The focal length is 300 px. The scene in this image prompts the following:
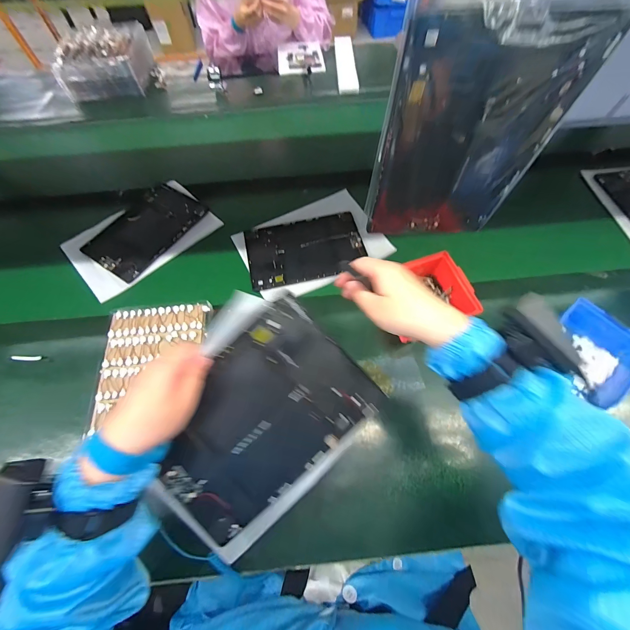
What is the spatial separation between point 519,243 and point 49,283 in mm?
1595

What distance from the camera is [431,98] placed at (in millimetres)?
257

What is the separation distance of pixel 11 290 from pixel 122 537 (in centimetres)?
123.4

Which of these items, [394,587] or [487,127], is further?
[394,587]

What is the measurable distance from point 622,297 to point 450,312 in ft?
1.672

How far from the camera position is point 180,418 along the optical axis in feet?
0.902

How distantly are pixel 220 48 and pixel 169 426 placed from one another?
1.338 meters

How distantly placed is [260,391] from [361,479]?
0.219 meters

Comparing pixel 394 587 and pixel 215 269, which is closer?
pixel 394 587

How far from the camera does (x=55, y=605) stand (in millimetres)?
240

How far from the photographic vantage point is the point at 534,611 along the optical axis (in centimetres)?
22.0

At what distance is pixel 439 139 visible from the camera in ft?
0.947

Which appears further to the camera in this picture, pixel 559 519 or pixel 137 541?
pixel 137 541

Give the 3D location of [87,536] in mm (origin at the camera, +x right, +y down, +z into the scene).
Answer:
(-191, 185, 249)

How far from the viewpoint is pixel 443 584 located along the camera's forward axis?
1.518 feet

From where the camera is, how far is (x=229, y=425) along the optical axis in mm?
325

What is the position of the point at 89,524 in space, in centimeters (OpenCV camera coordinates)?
(-18.9, 17.6, 24.9)

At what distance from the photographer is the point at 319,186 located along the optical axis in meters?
0.681

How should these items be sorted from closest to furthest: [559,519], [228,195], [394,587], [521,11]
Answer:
[521,11] < [559,519] < [394,587] < [228,195]

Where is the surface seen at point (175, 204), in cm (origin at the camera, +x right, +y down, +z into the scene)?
(-30.8, -24.4, 65.7)

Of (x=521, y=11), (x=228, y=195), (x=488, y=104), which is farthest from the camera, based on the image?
(x=228, y=195)

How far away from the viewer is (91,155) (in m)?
0.995

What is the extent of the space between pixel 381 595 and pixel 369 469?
155mm
